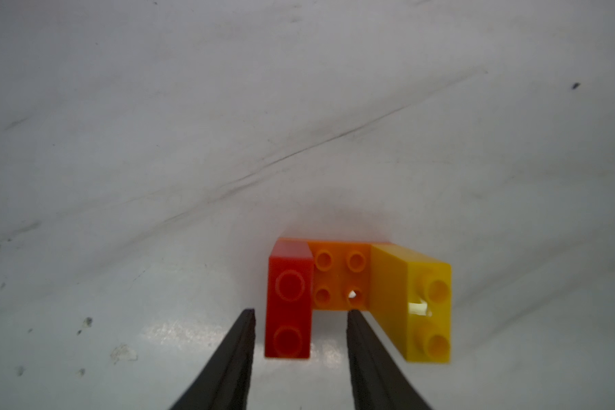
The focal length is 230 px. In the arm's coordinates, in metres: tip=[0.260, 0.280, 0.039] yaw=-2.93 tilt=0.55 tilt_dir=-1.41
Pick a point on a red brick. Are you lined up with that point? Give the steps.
Red brick: at (289, 284)
Spot straight below the gripper: (301, 327)
Gap right in the picture ~ -0.005 m
Gap up in the picture ~ 0.023 m
Picture right, in the arm's axes = (cos(yaw), sin(yaw)) = (cos(-2.93), sin(-2.93)) = (-0.978, -0.210)
Picture up, in the arm's axes = (-sin(yaw), cos(yaw)) = (0.210, -0.978)
Move = gap right * picture right + gap up * picture up = -0.005 * (-0.978, -0.210) + 0.023 * (0.210, -0.978) = (0.010, -0.021) m
Goal = tip + move = (0.260, 0.280) + (0.010, -0.021) = (0.270, 0.259) m
Length of the move = sqrt(0.010**2 + (-0.021)**2) = 0.023 m
Lined up (within 0.02 m)? 0.023 >= 0.02, so no
